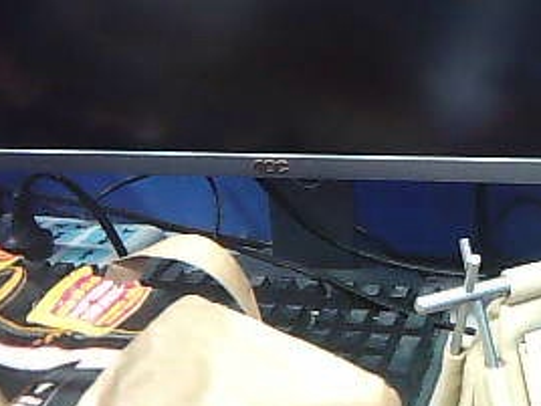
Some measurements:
[INFO] camera range to the surface at (263,241): 71.8 cm
[INFO] the surface at (394,265) z distance from camera: 66.8 cm
[INFO] nearer the camera, the surface at (287,200) or the surface at (388,13): the surface at (388,13)
[INFO] Euclidean the surface at (388,13)–the surface at (287,200): 18.4 cm
